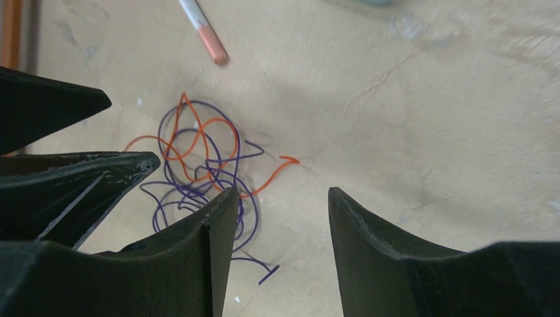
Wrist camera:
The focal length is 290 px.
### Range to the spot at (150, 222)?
29.4cm

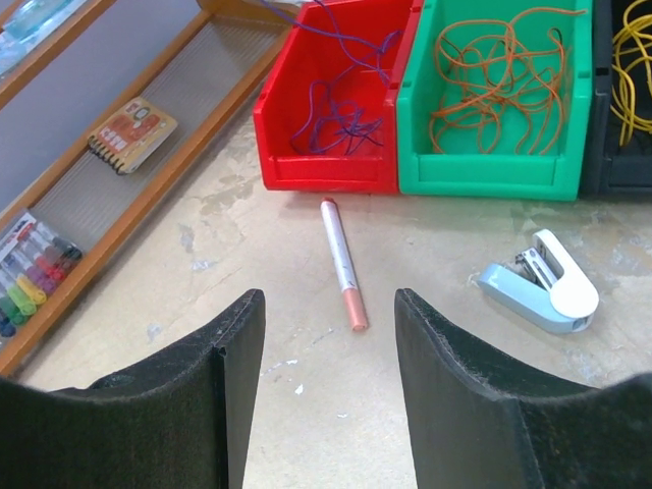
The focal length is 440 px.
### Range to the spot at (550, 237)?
28.0cm

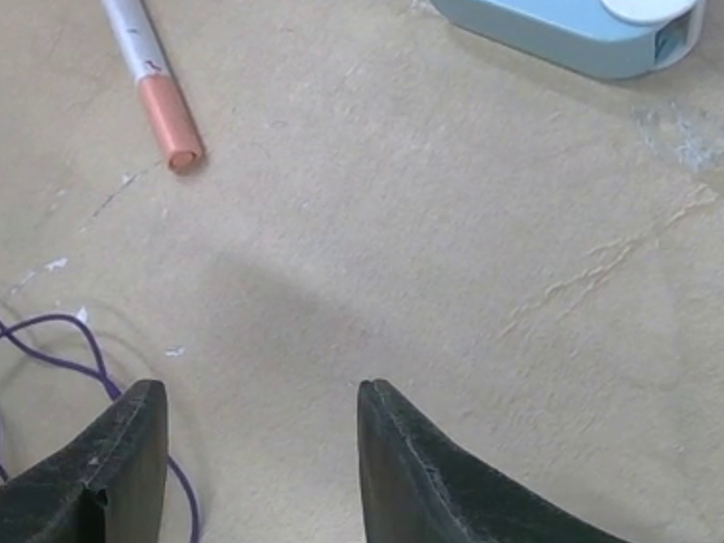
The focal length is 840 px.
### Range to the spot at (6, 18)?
30.3cm

